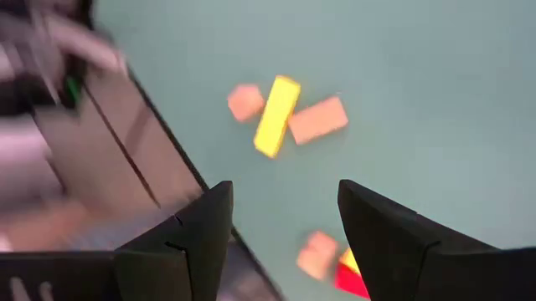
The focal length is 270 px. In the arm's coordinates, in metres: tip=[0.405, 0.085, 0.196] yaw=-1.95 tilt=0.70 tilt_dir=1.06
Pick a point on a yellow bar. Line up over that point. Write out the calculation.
Yellow bar: pixel (277, 115)
Going straight down, the gripper lands at: (411, 127)
Gap right in the image ≈ -0.136 m
Gap up in the image ≈ 0.000 m
Image right, in the arm's axes = (cos(yaw), sin(yaw)) = (cos(-1.95), sin(-1.95)) = (-0.370, -0.929)
Image up, in the arm's axes = (-sin(yaw), cos(yaw)) = (0.929, -0.370)
Move = gap right * image right + gap up * image up = -0.136 * (-0.370, -0.929) + 0.000 * (0.929, -0.370) = (0.050, 0.126) m
New position = tip + move = (0.405, 0.085) + (0.050, 0.126) = (0.455, 0.211) m
Distance to move = sqrt(0.050^2 + 0.126^2) = 0.136 m
Lined up to begin with (within 0.02 m)? 0.136 >= 0.02, so no
